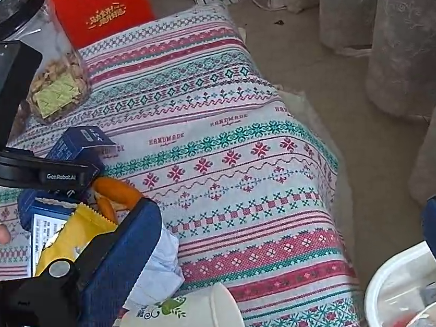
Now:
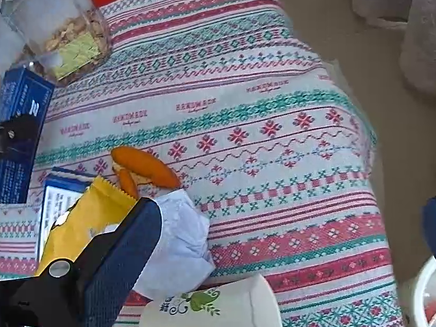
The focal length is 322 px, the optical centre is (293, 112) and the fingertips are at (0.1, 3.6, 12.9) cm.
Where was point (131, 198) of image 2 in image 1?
[110, 222]
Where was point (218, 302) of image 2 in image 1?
[184, 306]
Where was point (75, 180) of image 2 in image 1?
[60, 207]
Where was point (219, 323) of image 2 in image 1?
[186, 324]
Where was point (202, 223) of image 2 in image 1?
[172, 243]
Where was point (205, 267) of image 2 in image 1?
[176, 280]
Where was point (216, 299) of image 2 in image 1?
[183, 304]
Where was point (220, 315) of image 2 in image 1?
[186, 317]
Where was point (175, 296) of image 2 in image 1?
[149, 304]
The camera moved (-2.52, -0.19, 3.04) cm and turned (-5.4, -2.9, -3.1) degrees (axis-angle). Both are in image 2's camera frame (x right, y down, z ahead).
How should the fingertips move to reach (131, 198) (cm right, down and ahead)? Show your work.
Same point in image 1: (110, 222)
Lens distortion: too large to triangulate
Depth by eye ≈ 22.8 cm
Right of the camera ≈ -13.1 cm
Down from the camera ≈ 6.9 cm
Offset = (right, down, depth) - fingertips = (-13.1, 6.9, 22.8) - (0.1, 3.6, 12.9) = (-13.2, 3.3, 9.9) cm
Between the fingers? no
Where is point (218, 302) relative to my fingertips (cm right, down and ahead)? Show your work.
Same point in image 1: (184, 306)
Lens distortion: too large to triangulate
Depth by eye ≈ 15.3 cm
Right of the camera ≈ -4.2 cm
Down from the camera ≈ 10.6 cm
Offset = (right, down, depth) - fingertips = (-4.2, 10.6, 15.3) - (0.1, 3.6, 12.9) = (-4.3, 7.0, 2.4) cm
Between the fingers? no
